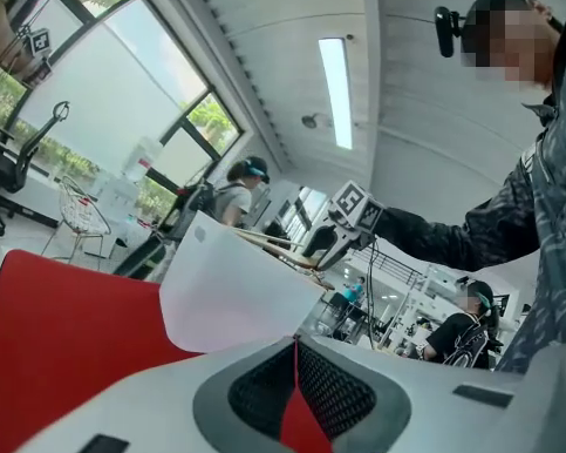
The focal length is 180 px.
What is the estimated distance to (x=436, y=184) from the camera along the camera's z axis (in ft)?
6.288

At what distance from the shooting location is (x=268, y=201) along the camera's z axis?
334.3cm

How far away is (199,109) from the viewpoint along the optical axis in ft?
7.789

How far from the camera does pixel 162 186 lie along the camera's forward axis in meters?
2.469

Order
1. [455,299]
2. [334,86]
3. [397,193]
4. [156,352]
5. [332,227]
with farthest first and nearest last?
[397,193], [455,299], [334,86], [332,227], [156,352]

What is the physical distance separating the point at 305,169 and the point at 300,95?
1745 mm

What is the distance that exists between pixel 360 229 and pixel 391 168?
254.3cm

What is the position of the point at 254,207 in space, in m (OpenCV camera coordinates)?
(-0.494, -0.343, 3.114)

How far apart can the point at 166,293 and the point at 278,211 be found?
4102 millimetres

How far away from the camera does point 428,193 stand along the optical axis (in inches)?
83.72

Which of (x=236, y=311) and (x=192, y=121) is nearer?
(x=236, y=311)

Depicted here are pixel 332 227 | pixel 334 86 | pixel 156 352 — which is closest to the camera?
pixel 156 352

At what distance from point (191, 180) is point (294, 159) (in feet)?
6.700

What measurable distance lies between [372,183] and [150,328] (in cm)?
323.5

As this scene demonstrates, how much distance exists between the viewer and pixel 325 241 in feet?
1.359

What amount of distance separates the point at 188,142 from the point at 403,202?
11.827 ft

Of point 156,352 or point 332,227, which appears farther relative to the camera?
point 332,227

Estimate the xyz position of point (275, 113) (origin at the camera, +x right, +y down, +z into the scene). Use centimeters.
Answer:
(-13.3, -184.2, 267.4)

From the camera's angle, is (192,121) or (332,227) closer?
(332,227)

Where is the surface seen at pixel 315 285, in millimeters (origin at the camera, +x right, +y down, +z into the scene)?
(84, 153, 434)

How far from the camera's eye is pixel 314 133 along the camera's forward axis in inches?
103.90

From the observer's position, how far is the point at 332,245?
0.376 metres

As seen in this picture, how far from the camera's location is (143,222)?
88.65 inches
